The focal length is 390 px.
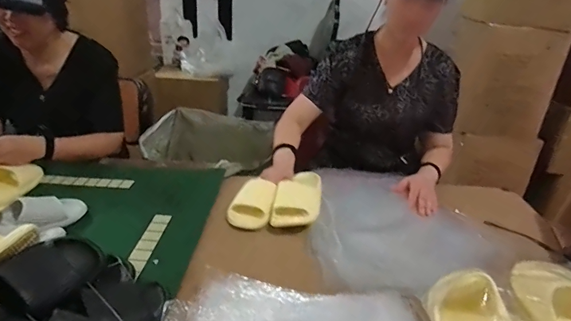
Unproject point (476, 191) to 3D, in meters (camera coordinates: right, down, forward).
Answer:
(0.521, 0.085, 1.059)

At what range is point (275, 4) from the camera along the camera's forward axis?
2369 mm

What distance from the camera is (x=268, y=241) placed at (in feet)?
2.670

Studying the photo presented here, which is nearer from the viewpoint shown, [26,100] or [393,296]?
[393,296]

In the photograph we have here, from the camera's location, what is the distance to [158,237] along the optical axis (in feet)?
2.624

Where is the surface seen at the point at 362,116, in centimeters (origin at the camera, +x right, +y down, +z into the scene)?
(22.2, -12.6, 111.5)

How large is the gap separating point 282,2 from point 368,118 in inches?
60.55

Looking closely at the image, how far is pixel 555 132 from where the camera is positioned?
66.38 inches

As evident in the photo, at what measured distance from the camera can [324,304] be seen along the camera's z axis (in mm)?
598

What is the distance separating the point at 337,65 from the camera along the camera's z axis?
110.2cm

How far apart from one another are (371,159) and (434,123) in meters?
0.205

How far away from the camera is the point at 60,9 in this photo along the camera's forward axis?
3.490ft

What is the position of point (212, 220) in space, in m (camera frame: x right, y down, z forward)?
(-0.165, 0.135, 0.875)

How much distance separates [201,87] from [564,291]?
2033 millimetres

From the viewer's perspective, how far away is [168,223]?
83.9 centimetres

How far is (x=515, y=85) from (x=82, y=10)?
2.017 metres

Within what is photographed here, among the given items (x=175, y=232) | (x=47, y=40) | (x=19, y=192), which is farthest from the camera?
(x=47, y=40)

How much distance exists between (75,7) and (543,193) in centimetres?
228.4

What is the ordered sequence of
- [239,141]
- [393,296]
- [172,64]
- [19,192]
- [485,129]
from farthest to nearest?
[172,64]
[485,129]
[239,141]
[19,192]
[393,296]

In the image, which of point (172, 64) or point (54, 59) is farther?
point (172, 64)

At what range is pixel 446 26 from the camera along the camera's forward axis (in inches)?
75.14

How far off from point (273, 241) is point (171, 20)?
1937 millimetres
